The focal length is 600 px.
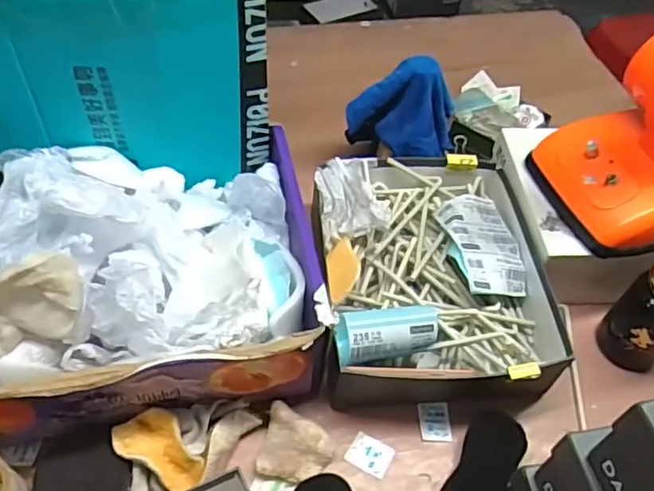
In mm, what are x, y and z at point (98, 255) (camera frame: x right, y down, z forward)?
(-241, 11, 637)

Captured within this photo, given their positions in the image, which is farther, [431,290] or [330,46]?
[330,46]

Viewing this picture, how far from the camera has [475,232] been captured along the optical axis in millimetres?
747

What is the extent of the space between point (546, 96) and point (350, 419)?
832 mm

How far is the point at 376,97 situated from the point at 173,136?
27.0 centimetres

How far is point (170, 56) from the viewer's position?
62.9 centimetres

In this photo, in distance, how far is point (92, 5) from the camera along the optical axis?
1.852ft

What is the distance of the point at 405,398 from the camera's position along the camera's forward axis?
0.69 m

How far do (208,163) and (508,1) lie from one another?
2.18 metres

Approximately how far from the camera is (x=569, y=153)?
2.399ft

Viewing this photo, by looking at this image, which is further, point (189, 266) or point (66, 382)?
point (189, 266)

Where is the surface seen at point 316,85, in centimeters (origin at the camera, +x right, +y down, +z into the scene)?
(-1.9, -29.6, 111.9)

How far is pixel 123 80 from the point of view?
0.64m

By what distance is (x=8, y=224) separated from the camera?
0.59 meters

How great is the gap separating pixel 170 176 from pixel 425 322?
0.35m

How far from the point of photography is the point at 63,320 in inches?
22.13

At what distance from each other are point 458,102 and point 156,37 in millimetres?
481

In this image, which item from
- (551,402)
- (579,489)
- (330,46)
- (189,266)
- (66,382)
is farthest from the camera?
(330,46)

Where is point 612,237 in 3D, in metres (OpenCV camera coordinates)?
(0.327, -0.010, 0.690)

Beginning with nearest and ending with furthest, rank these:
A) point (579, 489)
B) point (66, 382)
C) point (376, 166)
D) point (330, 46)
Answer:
1. point (579, 489)
2. point (66, 382)
3. point (376, 166)
4. point (330, 46)

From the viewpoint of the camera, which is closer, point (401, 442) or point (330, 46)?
point (401, 442)

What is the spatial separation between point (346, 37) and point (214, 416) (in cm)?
76.1

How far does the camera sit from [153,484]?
0.60 meters
